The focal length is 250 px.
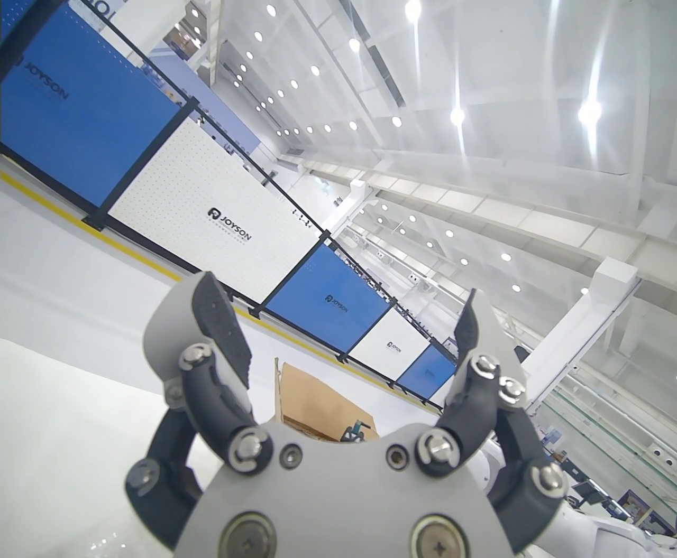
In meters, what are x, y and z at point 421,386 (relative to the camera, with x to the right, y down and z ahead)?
(1.538, 2.162, 5.068)

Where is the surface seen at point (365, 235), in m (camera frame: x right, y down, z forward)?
(1.038, -2.147, 12.565)

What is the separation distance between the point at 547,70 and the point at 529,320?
7809mm

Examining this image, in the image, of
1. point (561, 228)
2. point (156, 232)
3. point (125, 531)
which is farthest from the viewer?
point (561, 228)

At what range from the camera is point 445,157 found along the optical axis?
9.640 metres

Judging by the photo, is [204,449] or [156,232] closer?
[204,449]

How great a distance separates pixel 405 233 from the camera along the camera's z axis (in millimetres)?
12131

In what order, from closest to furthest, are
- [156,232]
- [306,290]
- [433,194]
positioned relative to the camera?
[156,232]
[306,290]
[433,194]

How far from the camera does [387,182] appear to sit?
40.092 feet

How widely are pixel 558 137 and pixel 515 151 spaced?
1264 millimetres

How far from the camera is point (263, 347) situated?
92.15 inches

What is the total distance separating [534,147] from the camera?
7176 millimetres

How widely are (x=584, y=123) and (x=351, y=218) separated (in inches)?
348.53

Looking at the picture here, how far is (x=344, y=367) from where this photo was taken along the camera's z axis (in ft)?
11.749

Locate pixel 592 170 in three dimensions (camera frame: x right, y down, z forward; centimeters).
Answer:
(687.8, -302.5, 652.1)

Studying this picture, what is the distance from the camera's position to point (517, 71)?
19.709 feet

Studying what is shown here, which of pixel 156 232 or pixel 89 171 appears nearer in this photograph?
pixel 89 171

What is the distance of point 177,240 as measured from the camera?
7.004 feet

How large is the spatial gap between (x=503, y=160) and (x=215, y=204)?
935.5cm

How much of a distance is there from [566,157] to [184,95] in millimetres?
9234

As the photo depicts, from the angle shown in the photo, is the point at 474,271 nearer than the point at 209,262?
No

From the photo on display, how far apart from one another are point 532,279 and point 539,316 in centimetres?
139.2

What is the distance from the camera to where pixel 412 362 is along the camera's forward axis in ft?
14.857
